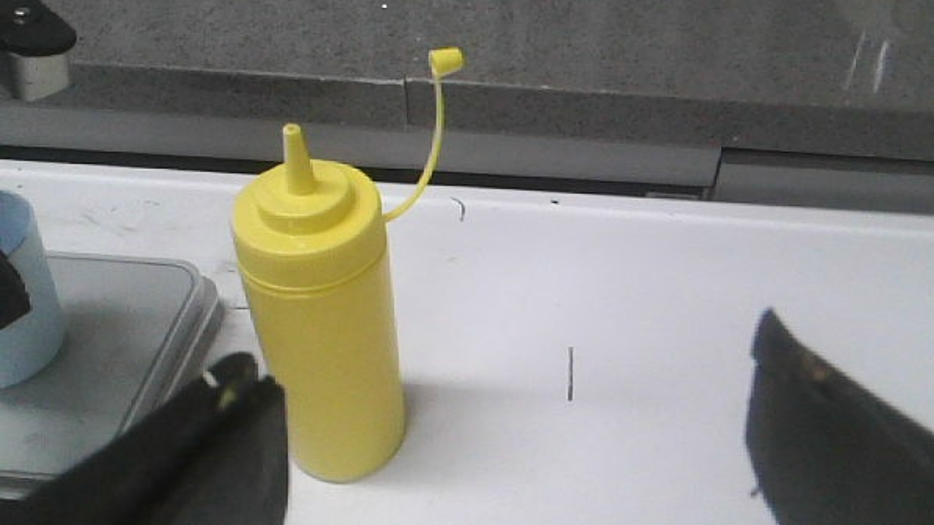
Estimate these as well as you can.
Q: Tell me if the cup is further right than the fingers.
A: no
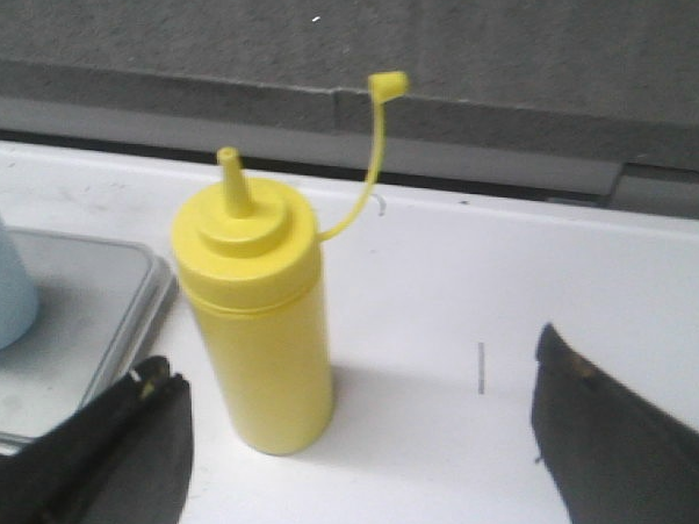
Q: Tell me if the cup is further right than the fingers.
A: no
